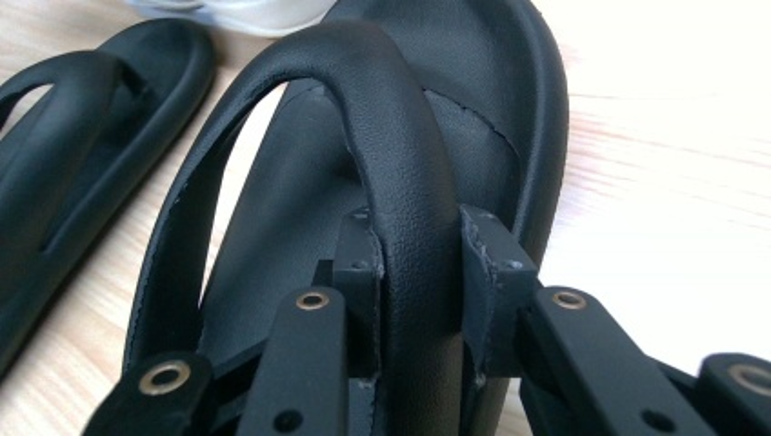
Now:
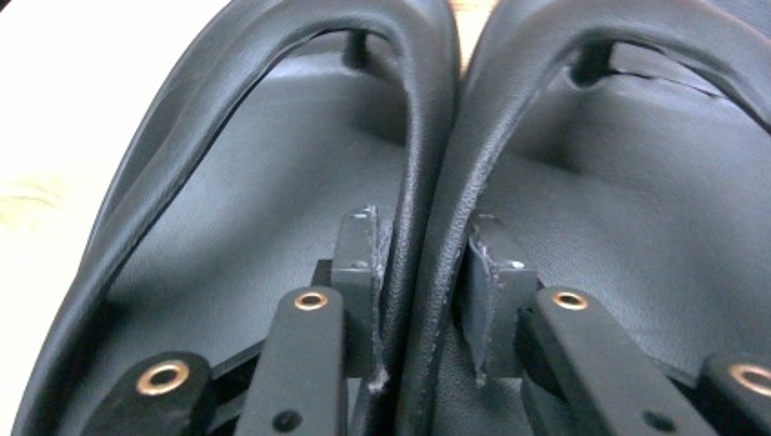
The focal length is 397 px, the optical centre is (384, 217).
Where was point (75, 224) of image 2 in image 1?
out of view
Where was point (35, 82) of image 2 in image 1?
out of view
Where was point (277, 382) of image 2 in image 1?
on the gripper
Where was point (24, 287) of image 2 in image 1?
out of view
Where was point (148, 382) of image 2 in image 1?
on the gripper
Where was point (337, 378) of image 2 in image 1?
on the gripper
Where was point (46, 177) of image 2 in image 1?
out of view
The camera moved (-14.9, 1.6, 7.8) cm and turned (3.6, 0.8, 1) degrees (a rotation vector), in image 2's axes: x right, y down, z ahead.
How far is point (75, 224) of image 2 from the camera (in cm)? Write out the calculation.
Match in image 1: out of view, so can't triangulate
Depth ≈ 19.8 cm
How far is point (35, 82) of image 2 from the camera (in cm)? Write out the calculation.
Match in image 1: out of view, so can't triangulate
Depth ≈ 26.4 cm
